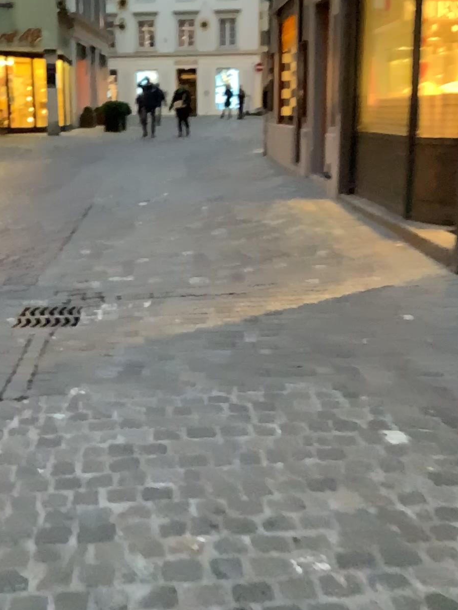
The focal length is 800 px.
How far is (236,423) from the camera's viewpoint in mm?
3048

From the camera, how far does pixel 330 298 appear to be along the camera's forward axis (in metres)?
4.65

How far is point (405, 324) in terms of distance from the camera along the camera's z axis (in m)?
4.17

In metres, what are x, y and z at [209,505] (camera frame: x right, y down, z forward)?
(-0.06, 0.60, 2.48)

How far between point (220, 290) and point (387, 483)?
237cm

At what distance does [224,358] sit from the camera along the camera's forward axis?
3.73m

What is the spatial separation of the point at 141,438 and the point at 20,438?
44cm

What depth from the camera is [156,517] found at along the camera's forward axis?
2.41 metres

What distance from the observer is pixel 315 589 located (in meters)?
2.08

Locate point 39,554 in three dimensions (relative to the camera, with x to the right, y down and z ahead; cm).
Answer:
(-52, 68, 222)

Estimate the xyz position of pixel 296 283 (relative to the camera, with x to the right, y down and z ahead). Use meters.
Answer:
(0.41, -0.14, 4.94)

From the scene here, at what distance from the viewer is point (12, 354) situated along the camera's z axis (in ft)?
12.4

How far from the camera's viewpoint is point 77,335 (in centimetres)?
407

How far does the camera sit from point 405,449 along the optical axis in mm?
2838
